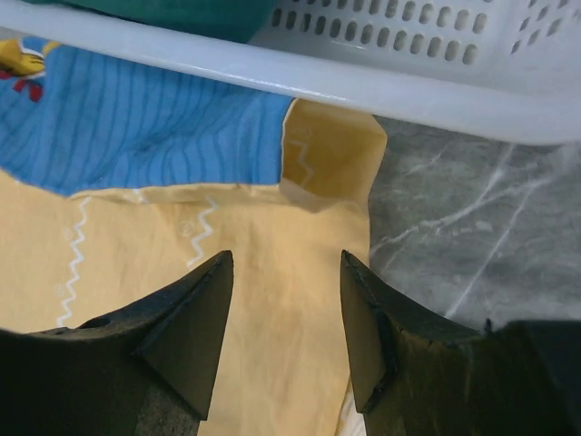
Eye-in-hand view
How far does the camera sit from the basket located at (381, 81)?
4.4 inches.

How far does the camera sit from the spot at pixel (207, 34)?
6.2 inches.

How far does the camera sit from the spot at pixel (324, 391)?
8.2 inches.

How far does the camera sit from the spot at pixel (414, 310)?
3.4 inches.

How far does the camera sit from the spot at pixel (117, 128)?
9.6 inches.

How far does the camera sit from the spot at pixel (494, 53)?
7.4 inches.

